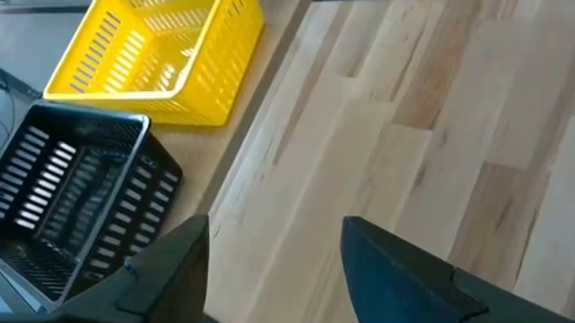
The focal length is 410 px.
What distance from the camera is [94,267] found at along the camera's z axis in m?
0.211

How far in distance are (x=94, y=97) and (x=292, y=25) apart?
145 millimetres

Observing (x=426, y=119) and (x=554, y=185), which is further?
(x=426, y=119)

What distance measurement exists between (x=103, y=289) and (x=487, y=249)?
12.00 inches

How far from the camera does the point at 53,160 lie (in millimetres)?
319

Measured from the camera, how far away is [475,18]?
0.400 m

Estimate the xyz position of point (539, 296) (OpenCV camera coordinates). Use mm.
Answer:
(166, 89, 284)

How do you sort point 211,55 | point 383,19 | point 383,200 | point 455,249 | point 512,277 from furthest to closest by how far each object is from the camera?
1. point 383,19
2. point 383,200
3. point 455,249
4. point 512,277
5. point 211,55

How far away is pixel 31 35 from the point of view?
3214 mm

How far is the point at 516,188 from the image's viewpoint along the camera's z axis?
1.045 ft

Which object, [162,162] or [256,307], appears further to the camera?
[256,307]

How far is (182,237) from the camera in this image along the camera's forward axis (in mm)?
86

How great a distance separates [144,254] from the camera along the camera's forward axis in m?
0.076

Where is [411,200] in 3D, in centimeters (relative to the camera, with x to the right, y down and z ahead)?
(10.2, 3.3, 34.9)

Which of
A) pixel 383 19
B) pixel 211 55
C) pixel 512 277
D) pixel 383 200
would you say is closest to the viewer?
pixel 211 55

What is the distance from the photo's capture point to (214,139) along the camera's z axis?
0.883 ft

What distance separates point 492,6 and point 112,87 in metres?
0.356

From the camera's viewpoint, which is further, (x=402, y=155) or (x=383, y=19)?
(x=383, y=19)

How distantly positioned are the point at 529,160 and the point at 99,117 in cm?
31.3

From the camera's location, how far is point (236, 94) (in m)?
0.280

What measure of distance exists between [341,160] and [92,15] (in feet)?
0.839

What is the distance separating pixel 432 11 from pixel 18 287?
0.438m

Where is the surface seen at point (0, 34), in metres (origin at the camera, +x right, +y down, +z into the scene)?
(-2.745, -1.222, 3.605)
